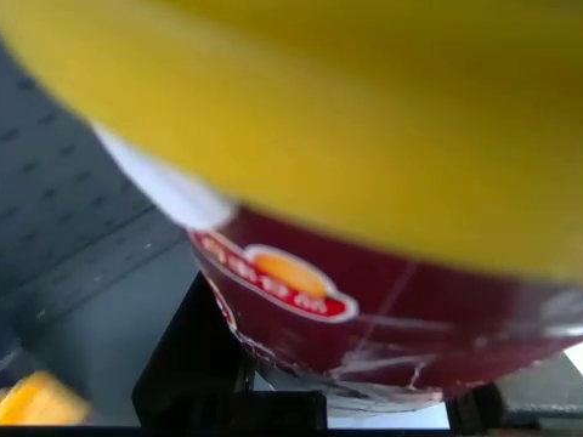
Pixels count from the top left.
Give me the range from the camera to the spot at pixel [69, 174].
The camera sees the spot at pixel [69, 174] at a depth of 289 millimetres.
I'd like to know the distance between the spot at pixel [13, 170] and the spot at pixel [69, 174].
The estimated distance from the spot at pixel [69, 174] to the spot at pixel [13, 170] is 34 millimetres.
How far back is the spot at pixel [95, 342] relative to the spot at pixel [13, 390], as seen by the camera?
Along the optical axis, the spot at pixel [95, 342] is offset behind the spot at pixel [13, 390] by 94 millimetres.
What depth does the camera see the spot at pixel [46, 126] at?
The camera is separated from the spot at pixel [46, 126] by 259 millimetres.
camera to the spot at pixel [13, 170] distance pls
The distance between the lens and the spot at pixel [13, 170] is 261 millimetres.
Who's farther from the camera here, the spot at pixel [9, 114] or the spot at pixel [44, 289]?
Between the spot at pixel [9, 114] and the spot at pixel [44, 289], the one lying at greater depth is the spot at pixel [44, 289].
